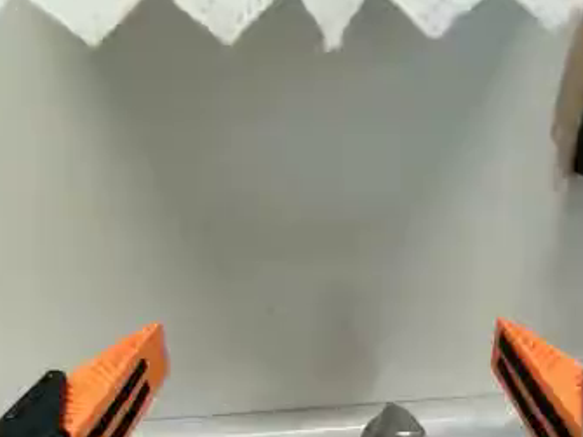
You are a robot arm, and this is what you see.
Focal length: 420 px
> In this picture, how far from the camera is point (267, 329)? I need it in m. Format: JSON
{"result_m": 0.369}
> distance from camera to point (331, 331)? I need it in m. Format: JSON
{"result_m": 0.370}
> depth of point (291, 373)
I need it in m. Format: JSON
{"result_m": 0.393}
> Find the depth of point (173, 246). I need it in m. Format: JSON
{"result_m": 0.331}
